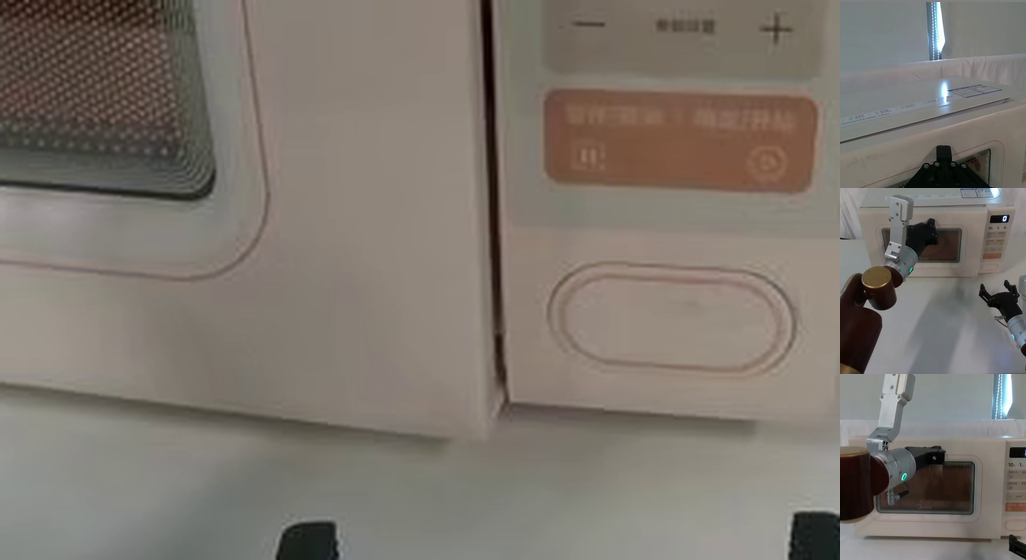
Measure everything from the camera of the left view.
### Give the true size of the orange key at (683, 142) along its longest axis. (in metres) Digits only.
0.06

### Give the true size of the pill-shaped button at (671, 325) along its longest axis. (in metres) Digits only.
0.06

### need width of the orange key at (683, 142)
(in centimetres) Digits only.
2

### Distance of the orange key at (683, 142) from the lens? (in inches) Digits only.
10

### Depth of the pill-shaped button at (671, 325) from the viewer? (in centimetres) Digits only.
27

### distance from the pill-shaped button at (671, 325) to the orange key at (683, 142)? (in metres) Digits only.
0.05

